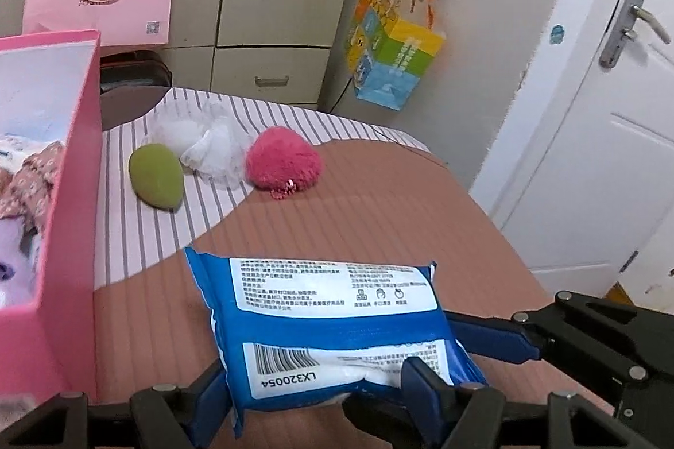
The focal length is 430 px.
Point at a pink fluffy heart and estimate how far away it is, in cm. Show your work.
Position in the image: (283, 171)
Opposite edges: (252, 143), (311, 187)
Size in the image = √((311 - 252)² + (187 - 143)²) = 74 px
Physical size ≈ 6.1 cm
Depth = focal length × physical size / size in the image = 430 × 6.1 / 74 = 35.4 cm
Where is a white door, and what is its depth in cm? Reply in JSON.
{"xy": [626, 85], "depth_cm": 64.6}
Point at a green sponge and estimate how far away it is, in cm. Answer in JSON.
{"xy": [155, 182], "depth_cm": 29.5}
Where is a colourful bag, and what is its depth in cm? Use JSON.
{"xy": [395, 57], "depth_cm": 73.8}
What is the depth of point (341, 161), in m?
0.411
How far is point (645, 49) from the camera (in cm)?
58.3
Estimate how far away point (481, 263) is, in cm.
35.8
